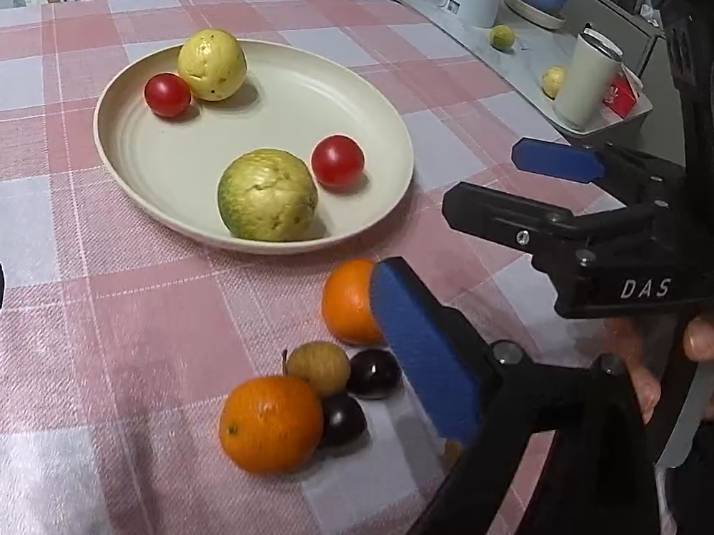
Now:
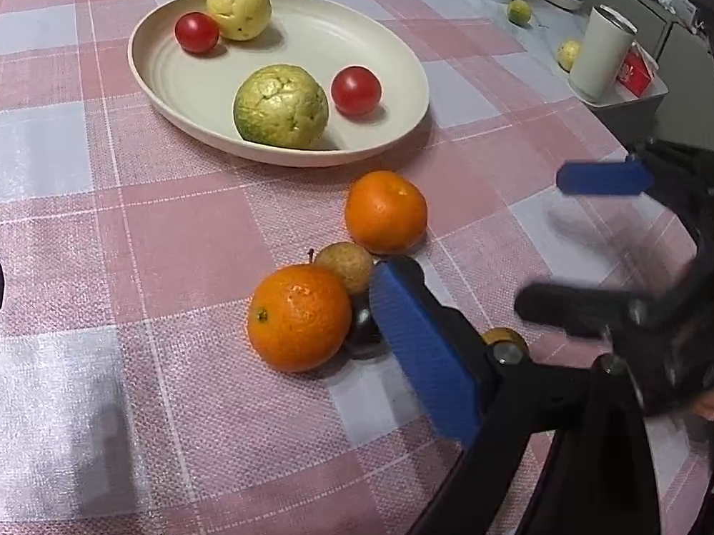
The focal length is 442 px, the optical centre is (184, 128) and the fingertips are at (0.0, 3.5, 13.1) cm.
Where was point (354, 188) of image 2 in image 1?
[333, 277]
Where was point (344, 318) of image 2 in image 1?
[317, 427]
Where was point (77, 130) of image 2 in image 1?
[43, 209]
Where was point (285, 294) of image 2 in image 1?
[255, 412]
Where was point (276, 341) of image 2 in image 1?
[247, 454]
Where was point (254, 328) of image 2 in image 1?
[225, 440]
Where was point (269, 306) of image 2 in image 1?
[240, 422]
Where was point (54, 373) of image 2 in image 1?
[30, 473]
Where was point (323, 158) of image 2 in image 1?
[302, 247]
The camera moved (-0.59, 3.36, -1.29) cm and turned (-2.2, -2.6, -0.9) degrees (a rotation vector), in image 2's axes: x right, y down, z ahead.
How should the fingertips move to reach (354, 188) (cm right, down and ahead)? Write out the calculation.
In image 1: (333, 277)
Lens distortion: too large to triangulate
Depth ≈ 18.9 cm
Right of the camera ≈ 7.7 cm
Down from the camera ≈ 2.7 cm
Offset = (right, down, depth) - fingertips = (7.7, 2.7, 18.9) - (0.0, 3.5, 13.1) = (7.7, -0.8, 5.8) cm
Is that point where the fingertips would close? no
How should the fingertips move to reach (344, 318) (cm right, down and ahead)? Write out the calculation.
In image 1: (317, 427)
Lens distortion: too large to triangulate
Depth ≈ 13.3 cm
Right of the camera ≈ 5.5 cm
Down from the camera ≈ 6.5 cm
Offset = (right, down, depth) - fingertips = (5.5, 6.5, 13.3) - (0.0, 3.5, 13.1) = (5.5, 3.0, 0.2) cm
Is that point where the fingertips would close? no
